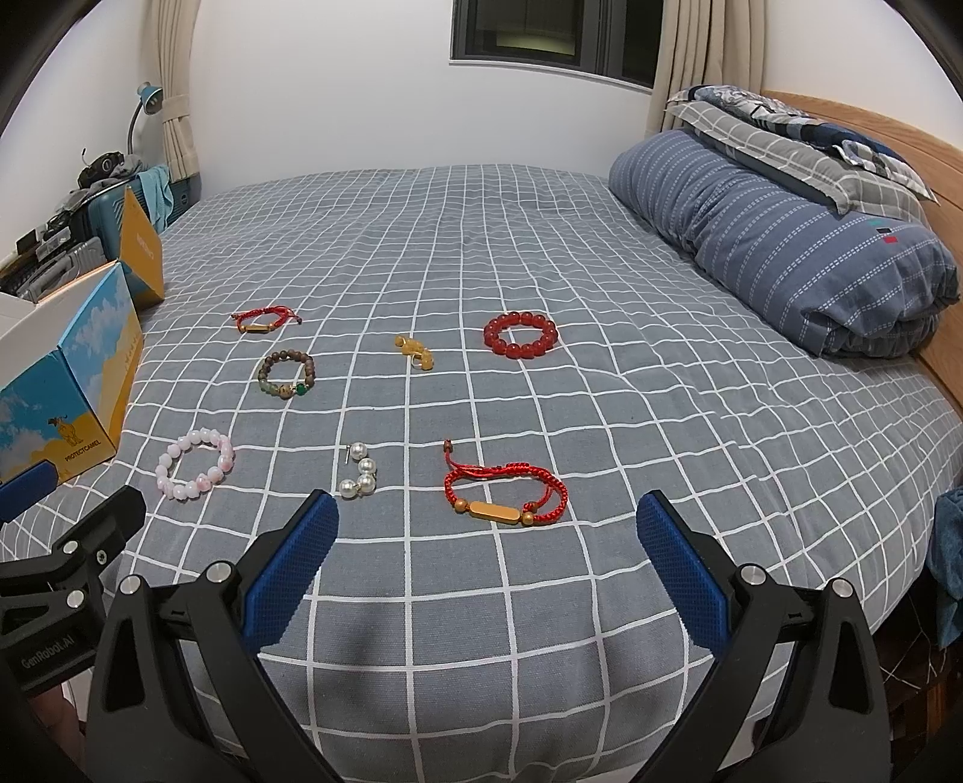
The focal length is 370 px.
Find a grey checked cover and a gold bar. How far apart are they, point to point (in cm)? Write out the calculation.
Grey checked cover: at (446, 648), depth ≈ 14.4 cm
Gold bar: at (479, 509), depth ≈ 20.6 cm
Gap across the image ≈ 5.6 cm
Depth gap = 20.6 - 14.4 = 6.2 cm
Distance = sqrt(gap across the image^2 + depth gap^2) = sqrt(5.6^2 + 6.2^2) = 8.4 cm
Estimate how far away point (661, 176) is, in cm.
69.6
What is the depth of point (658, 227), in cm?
77.6
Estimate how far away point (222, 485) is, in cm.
20.4
